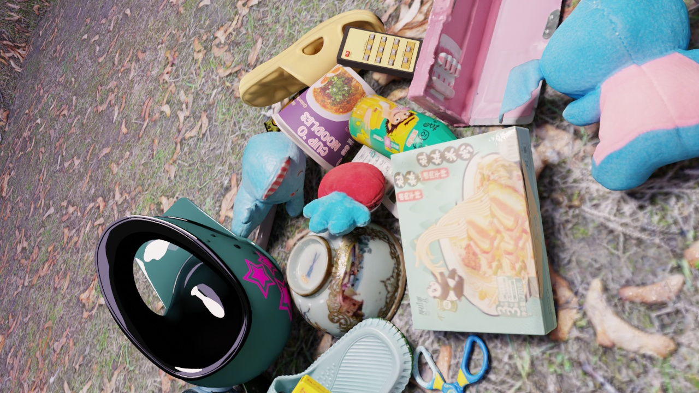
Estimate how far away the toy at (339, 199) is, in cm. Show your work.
Opposite edges: (306, 205), (379, 205)
Actual span ≈ 9.0 cm
Apparent span = 379 − 306 = 73 px
Focal length ≈ 500 px
Distance = focal length × actual span / apparent span = 500 × 9.0 / 73 = 61.6 cm
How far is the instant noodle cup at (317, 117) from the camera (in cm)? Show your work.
Opposite edges: (360, 76), (298, 146)
Actual span ≈ 13.2 cm
Apparent span = √((360 − 298)² + (146 − 76)²) = 94 px
Distance = focal length × actual span / apparent span = 500 × 13.2 / 94 = 70.2 cm
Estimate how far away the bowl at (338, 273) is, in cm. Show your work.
Opposite edges: (286, 280), (406, 280)
Actual span ≈ 14.8 cm
Apparent span = 406 − 286 = 120 px
Distance = focal length × actual span / apparent span = 500 × 14.8 / 120 = 61.7 cm
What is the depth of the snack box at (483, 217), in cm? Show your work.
Opposite edges: (458, 138), (486, 333)
Actual span ≈ 20.1 cm
Apparent span = √((486 − 458)² + (333 − 138)²) = 197 px
Distance = focal length × actual span / apparent span = 500 × 20.1 / 197 = 51.0 cm
